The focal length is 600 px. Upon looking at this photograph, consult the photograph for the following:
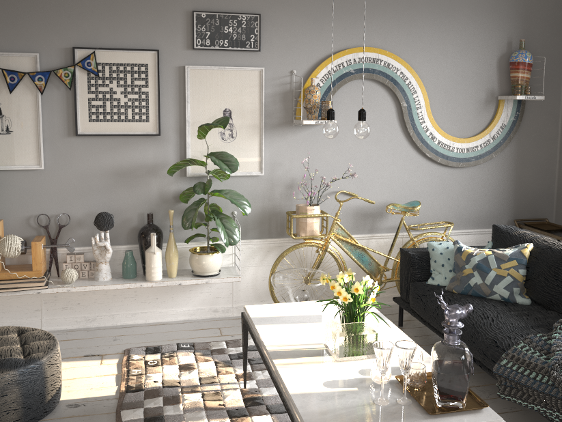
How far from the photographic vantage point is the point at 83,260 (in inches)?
170

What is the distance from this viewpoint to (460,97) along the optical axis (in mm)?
4848

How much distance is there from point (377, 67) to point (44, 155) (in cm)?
253

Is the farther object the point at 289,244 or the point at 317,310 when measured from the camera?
the point at 289,244

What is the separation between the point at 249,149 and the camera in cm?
452

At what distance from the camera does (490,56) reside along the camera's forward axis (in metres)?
4.85

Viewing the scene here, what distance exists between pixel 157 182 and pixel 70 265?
0.84m

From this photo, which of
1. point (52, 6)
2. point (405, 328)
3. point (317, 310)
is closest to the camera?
point (317, 310)

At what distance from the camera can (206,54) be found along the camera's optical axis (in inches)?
171

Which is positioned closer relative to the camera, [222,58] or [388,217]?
[222,58]

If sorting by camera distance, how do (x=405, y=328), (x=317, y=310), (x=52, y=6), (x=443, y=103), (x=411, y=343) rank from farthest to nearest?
(x=443, y=103), (x=405, y=328), (x=52, y=6), (x=317, y=310), (x=411, y=343)

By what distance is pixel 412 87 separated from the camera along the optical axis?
4703 mm

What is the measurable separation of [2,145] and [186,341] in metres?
1.84

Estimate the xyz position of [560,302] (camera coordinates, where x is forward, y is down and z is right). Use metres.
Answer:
(3.58, 0.54, 1.66)

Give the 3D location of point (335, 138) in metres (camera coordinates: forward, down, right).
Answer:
(4.67, -0.56, 0.43)

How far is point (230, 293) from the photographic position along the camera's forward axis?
4695mm

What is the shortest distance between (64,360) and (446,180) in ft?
10.4

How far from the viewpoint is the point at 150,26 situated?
4236 millimetres

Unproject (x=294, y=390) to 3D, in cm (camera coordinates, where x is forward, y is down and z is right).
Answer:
(239, 70, 5)

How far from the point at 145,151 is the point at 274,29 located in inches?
51.5

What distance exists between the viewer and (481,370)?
3761mm

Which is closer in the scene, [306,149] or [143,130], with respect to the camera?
[143,130]

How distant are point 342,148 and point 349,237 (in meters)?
0.69
